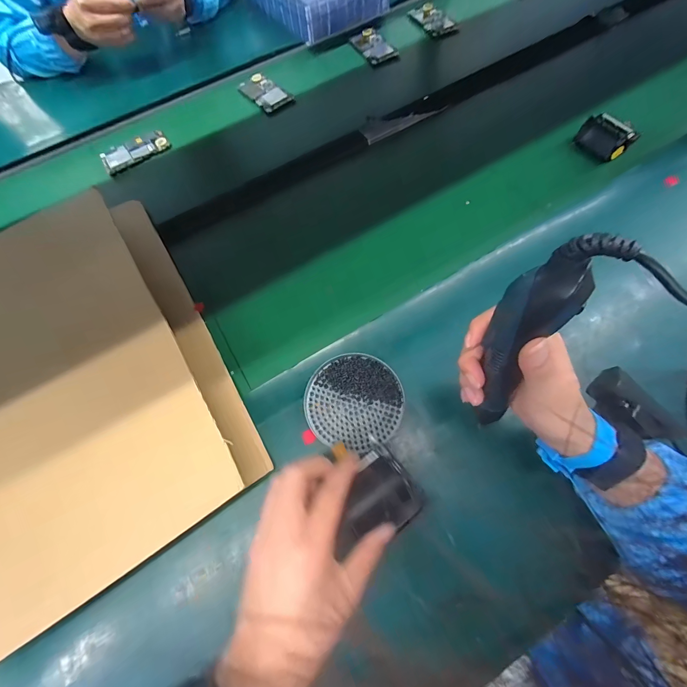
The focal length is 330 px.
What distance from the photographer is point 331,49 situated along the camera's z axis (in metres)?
0.697

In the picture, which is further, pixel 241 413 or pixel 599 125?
pixel 599 125

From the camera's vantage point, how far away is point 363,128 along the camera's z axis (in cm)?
57.3

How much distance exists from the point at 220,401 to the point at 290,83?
2.148 feet

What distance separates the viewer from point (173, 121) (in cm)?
64.0

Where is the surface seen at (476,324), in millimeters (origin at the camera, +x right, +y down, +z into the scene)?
(108, -15, 264)

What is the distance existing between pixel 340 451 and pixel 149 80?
1.059 metres

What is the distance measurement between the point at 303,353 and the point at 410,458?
197mm

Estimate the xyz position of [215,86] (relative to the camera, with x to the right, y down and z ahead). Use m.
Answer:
(-0.266, -0.535, 0.678)

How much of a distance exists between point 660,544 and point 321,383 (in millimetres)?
344

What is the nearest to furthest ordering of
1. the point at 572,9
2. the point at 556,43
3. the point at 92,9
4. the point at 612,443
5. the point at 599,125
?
the point at 612,443 → the point at 599,125 → the point at 92,9 → the point at 556,43 → the point at 572,9

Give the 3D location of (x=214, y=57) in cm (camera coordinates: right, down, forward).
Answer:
(-32.8, -72.9, 83.2)

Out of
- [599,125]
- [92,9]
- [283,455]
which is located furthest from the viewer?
[92,9]

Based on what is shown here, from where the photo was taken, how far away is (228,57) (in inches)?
32.76

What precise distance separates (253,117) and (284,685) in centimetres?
80.6

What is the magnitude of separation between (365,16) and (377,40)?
6.2cm

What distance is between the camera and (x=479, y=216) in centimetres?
48.9

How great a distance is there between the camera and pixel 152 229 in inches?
20.41

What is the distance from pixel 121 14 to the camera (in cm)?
63.2

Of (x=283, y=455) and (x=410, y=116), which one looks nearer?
(x=283, y=455)

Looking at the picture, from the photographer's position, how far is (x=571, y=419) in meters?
0.262

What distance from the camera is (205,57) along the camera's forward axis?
83.1cm

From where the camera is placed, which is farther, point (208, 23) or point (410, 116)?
point (208, 23)
